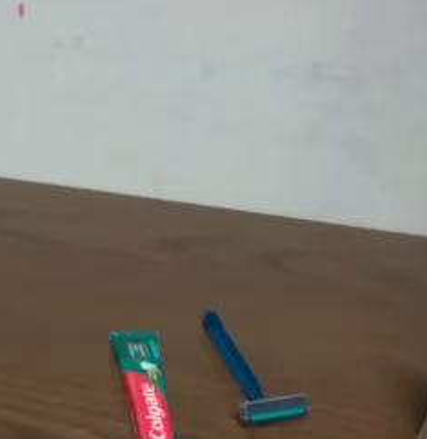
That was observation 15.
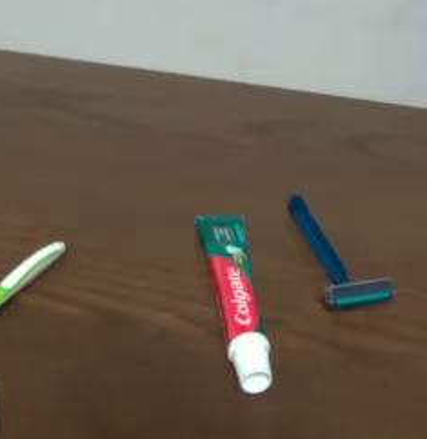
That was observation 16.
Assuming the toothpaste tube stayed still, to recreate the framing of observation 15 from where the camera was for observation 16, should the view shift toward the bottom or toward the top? toward the top
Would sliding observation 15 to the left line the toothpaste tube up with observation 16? no
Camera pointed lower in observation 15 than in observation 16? no
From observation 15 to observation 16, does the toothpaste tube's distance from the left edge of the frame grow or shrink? grow
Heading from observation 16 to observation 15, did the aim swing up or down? up
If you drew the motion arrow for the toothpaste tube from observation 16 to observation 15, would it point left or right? left
